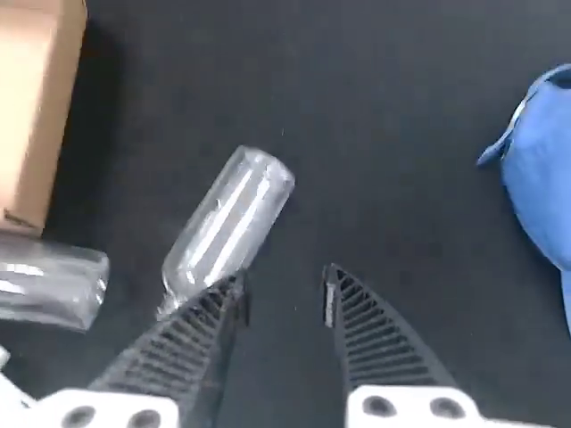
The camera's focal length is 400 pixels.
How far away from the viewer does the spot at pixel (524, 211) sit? 28 centimeters
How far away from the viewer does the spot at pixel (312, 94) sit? 28 centimeters
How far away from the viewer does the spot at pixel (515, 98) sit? 32 centimeters
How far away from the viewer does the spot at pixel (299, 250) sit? 26 centimeters
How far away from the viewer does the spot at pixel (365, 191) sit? 28 centimeters
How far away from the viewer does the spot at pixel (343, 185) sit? 28 centimeters
